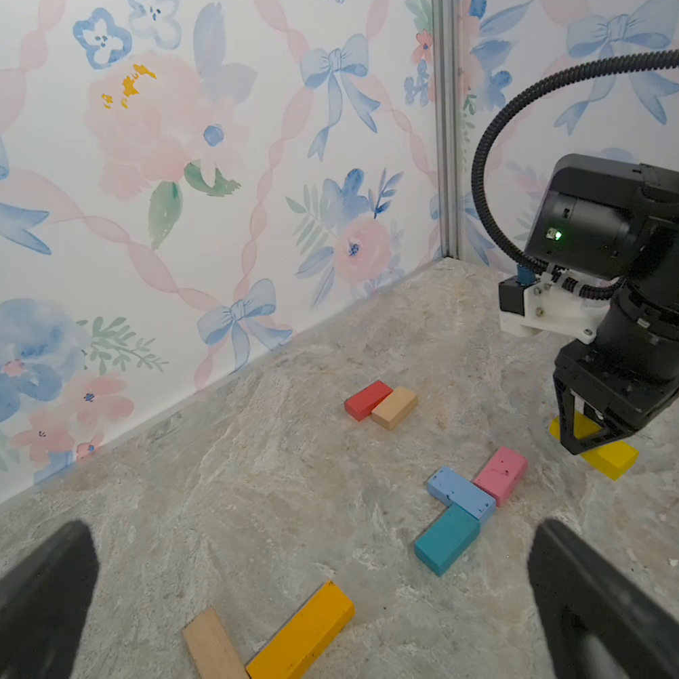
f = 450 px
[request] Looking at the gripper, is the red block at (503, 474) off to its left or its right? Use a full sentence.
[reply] The side of the gripper that the red block at (503, 474) is on is the right.
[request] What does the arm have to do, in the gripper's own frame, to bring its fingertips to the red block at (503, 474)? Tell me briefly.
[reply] It's 0.190 m right, 0.284 m down and 0.265 m forward.
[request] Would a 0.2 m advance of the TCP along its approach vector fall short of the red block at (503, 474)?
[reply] yes
